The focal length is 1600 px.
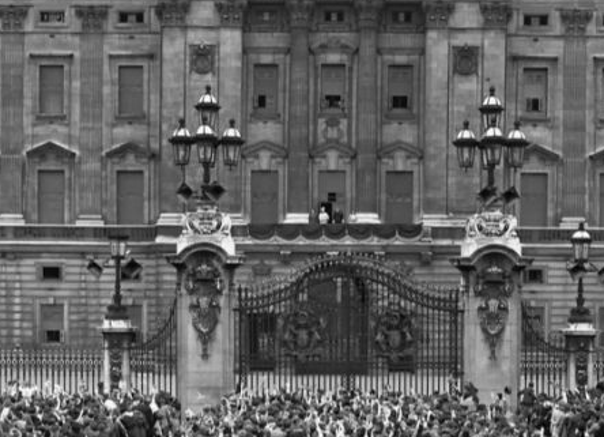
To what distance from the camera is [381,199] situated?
62538 mm

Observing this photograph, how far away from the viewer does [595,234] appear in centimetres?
6229

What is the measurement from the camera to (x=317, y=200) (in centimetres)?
6263

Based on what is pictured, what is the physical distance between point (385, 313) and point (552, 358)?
184 inches

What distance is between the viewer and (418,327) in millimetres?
50451

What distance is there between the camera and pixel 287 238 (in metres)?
61.2

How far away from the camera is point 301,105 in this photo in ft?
206

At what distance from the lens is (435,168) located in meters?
61.9

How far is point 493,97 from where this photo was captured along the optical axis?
39.1 m

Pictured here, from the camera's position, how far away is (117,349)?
42099 mm

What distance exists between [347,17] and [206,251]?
26785 millimetres

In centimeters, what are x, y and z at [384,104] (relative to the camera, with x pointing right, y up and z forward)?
(323, 447, 6283)

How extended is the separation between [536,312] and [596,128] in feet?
25.6

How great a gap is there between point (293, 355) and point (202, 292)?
17.0 ft

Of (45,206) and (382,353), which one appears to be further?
(45,206)

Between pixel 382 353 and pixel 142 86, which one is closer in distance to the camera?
pixel 382 353

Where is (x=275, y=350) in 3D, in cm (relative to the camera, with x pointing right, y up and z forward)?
(-74, -365, 4411)

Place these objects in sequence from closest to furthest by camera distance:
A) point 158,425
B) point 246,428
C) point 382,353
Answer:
1. point 246,428
2. point 158,425
3. point 382,353

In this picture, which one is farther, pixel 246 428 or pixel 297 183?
pixel 297 183

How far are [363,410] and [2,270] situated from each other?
34883mm

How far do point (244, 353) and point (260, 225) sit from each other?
2085 centimetres

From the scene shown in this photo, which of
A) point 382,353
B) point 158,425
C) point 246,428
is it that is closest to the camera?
point 246,428

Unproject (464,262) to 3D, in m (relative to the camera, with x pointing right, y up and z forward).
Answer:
(3.90, -1.04, 38.23)
